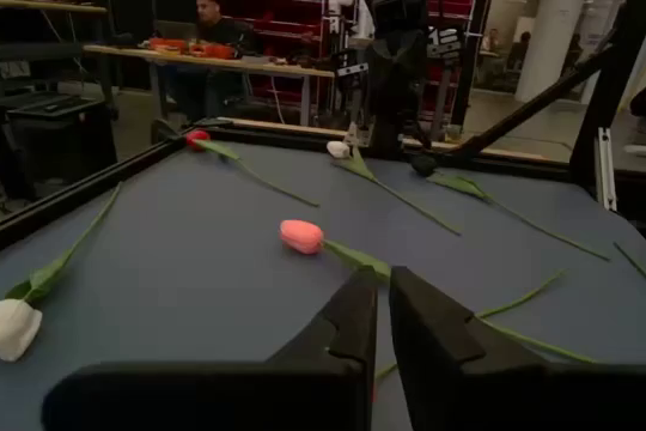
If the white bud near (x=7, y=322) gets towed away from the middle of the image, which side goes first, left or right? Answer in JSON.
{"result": "left"}
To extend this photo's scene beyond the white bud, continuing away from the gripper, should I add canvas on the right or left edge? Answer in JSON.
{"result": "left"}
